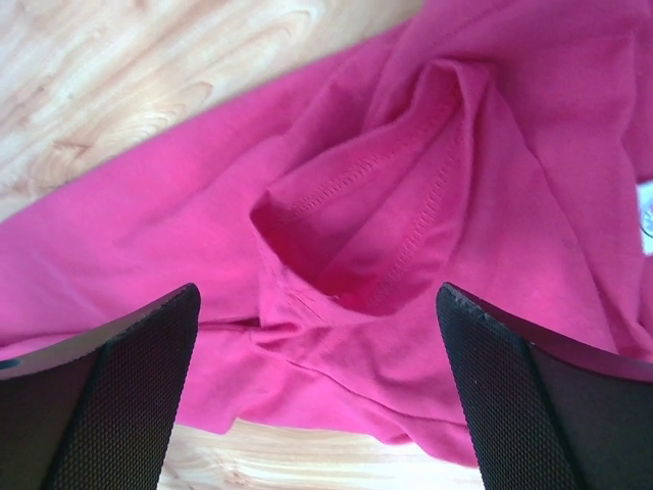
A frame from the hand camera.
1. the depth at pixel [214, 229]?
About 22.4 centimetres.
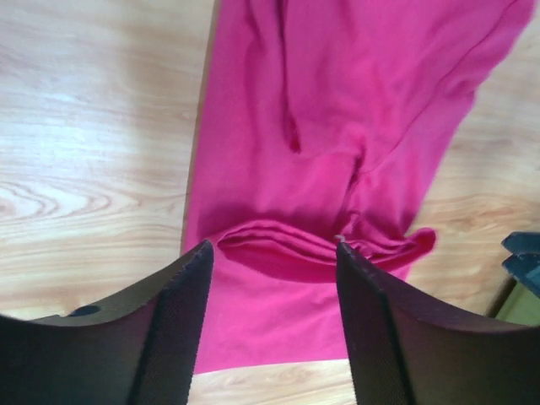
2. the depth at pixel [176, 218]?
About 23.0 centimetres.
